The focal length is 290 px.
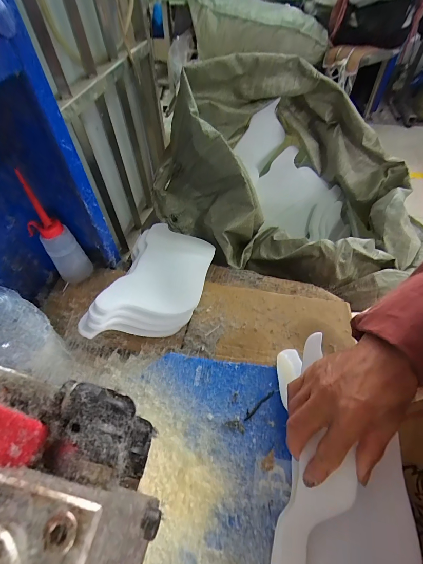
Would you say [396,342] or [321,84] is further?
[321,84]

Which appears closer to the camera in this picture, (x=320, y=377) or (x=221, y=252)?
(x=320, y=377)

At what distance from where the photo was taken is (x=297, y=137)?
0.810 meters

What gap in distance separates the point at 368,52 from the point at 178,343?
204.4cm

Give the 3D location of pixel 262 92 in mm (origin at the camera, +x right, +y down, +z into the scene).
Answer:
(117, -437, 676)

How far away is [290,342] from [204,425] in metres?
0.164

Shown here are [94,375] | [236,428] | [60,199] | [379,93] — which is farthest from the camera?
[379,93]

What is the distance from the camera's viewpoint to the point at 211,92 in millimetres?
633

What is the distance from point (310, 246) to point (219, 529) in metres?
0.419

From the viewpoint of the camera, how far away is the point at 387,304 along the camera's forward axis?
0.302 metres

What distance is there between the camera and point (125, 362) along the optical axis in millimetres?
410

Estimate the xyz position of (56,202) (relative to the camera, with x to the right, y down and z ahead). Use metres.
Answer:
(-0.249, -0.128, 0.470)

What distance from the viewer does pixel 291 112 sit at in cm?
75.8

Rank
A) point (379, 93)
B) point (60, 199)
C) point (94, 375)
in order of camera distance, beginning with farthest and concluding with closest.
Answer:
point (379, 93) > point (60, 199) > point (94, 375)

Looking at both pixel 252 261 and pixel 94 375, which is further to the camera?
pixel 252 261

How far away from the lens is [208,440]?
347 millimetres

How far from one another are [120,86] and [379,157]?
2.154 feet

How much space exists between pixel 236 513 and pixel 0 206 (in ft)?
1.599

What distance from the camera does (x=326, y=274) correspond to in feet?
1.747

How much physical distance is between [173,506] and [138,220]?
71.9 centimetres

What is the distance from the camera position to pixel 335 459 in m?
0.262

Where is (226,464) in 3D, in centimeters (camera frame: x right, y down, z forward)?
(1.7, 20.6, 33.2)

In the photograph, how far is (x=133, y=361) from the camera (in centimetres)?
40.8
